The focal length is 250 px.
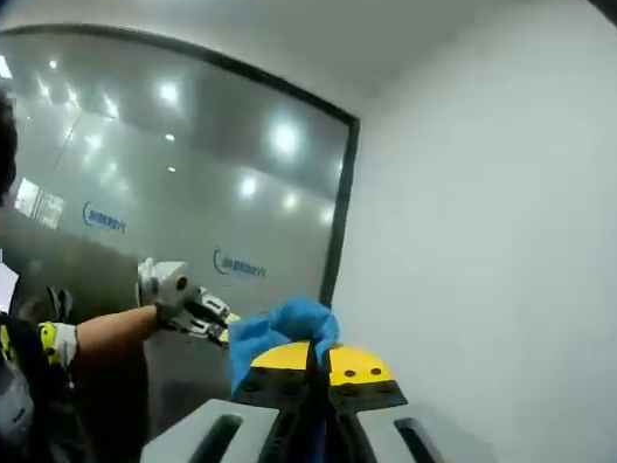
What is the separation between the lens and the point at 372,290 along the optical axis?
3.168 feet

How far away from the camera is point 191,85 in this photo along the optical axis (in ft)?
3.437

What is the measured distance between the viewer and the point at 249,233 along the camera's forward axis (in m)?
1.100

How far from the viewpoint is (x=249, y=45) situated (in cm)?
108.5

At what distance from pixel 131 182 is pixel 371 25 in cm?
138.2

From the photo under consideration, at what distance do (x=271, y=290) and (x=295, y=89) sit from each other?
114.3cm

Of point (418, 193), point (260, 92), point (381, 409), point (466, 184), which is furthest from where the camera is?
point (260, 92)

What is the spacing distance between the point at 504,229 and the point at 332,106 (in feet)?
4.053

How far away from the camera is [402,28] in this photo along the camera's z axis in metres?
0.887

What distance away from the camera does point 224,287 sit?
3.335 ft

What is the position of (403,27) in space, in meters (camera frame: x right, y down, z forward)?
(0.469, -1.051, 0.876)

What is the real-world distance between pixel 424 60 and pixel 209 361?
1.868 m

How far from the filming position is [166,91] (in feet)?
3.220

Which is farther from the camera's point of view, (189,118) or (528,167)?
(189,118)

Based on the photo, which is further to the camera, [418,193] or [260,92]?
[260,92]

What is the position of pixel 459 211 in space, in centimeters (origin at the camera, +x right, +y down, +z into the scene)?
(48.6, -6.5, 69.0)

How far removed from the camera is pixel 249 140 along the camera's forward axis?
3.815 ft

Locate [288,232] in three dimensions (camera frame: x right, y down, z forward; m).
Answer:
(-0.098, 0.003, 1.183)

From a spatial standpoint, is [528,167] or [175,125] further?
[175,125]

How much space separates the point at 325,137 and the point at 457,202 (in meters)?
0.906

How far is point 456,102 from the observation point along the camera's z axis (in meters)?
0.778

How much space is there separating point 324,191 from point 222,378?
42.52 inches

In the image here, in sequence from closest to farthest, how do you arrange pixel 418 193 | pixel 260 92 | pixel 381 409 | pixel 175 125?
pixel 381 409, pixel 418 193, pixel 175 125, pixel 260 92
